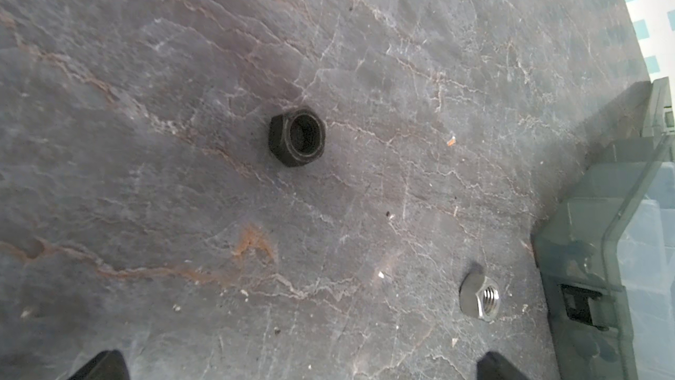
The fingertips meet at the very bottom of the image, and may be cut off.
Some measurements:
Work out how much the end effector should move sideways and vertically to point at the black hex nut near [297, 139]. (in meters) 0.002 m to the right, 0.034 m up.
Lateral offset, tool tip to the small silver nut near [480, 298]? (in meters) 0.110 m to the right.
What's the remaining forward stroke to the black hex nut near [297, 139]? (in meters) 0.074 m.
How far does the hand need to go straight ahead to be even with the small silver nut near [480, 298]? (in meters) 0.091 m.
